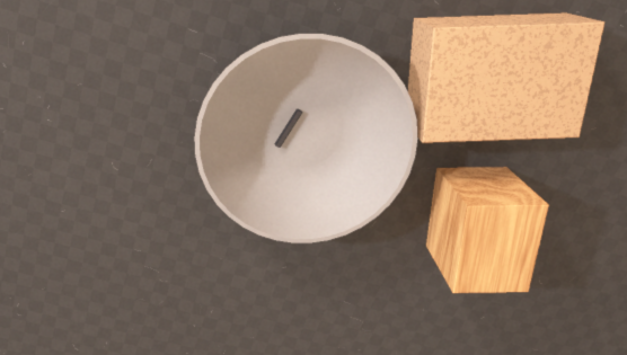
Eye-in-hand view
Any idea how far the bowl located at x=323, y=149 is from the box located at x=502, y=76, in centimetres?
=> From the bowl located at x=323, y=149 to the box located at x=502, y=76 it is 12.4 cm.
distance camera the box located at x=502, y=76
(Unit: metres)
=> In this image, the depth of the box located at x=502, y=76 is roughly 0.333 m.
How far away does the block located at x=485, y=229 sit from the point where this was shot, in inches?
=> The block located at x=485, y=229 lies at roughly 13.9 in from the camera.
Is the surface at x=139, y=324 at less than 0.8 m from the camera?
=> yes
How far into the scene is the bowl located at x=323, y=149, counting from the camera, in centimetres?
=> Looking through the camera, the bowl located at x=323, y=149 is about 38.3 cm away.
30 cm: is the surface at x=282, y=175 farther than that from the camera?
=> yes
